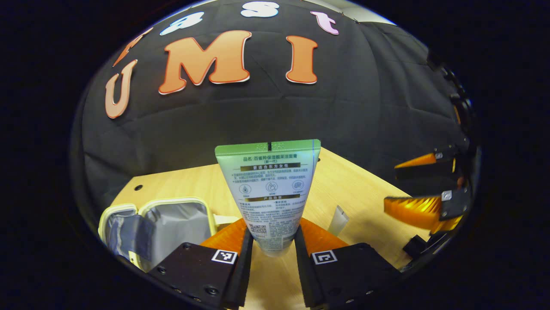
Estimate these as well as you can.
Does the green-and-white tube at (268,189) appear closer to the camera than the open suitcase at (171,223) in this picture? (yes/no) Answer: yes
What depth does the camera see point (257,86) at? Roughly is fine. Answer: about 51 centimeters
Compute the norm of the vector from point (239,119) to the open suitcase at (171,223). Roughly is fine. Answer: about 52 centimeters
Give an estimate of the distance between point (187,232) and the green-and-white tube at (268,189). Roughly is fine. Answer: about 34 centimeters
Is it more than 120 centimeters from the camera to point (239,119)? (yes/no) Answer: no
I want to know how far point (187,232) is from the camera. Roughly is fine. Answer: about 25 centimeters
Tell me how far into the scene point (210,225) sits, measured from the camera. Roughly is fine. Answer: about 23 centimeters
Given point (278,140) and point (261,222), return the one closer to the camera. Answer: point (261,222)
